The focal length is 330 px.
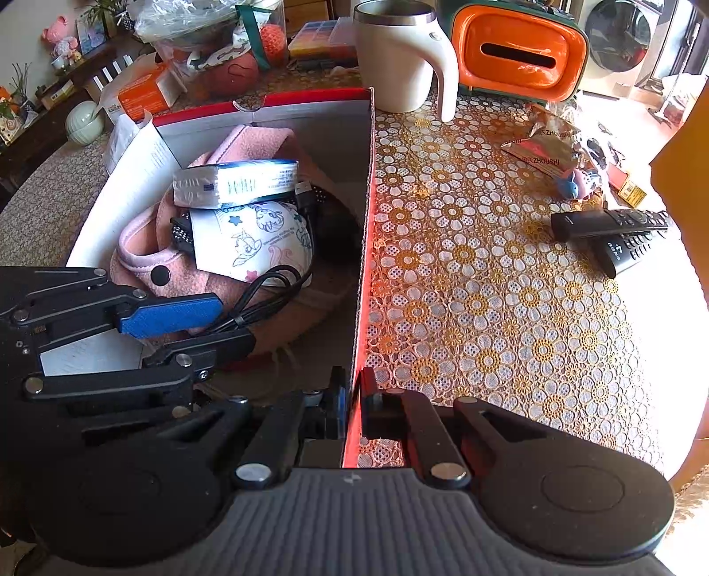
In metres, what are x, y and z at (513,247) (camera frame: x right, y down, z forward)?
(0.110, -0.043, 0.224)

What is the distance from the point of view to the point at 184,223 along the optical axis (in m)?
0.165

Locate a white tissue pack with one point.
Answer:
[234, 184]

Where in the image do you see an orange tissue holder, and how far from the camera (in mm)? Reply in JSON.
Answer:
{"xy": [519, 53], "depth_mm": 249}

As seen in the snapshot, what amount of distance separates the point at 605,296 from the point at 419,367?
0.150 metres

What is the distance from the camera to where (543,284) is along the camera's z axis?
0.682 ft

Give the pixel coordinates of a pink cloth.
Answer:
(146, 248)

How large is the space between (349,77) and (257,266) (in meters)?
0.346

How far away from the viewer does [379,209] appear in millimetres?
258

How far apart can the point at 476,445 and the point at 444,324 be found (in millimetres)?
146

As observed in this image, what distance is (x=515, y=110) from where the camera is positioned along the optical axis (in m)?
0.294

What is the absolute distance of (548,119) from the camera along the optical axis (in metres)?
0.260

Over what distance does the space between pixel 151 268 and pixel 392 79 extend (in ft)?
0.902

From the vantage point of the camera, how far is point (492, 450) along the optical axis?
61mm

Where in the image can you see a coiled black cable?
(261, 297)

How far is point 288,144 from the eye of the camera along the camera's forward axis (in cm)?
21.3

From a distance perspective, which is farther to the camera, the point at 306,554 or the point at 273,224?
the point at 273,224

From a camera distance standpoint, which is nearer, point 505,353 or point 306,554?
point 306,554

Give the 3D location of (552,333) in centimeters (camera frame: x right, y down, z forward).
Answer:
(12.5, 2.0, 19.2)

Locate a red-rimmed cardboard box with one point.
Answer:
(364, 248)

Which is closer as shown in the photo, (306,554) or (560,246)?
(306,554)

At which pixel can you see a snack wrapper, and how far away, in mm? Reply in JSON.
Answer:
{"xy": [541, 142], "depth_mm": 262}

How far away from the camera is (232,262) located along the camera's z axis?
0.170m
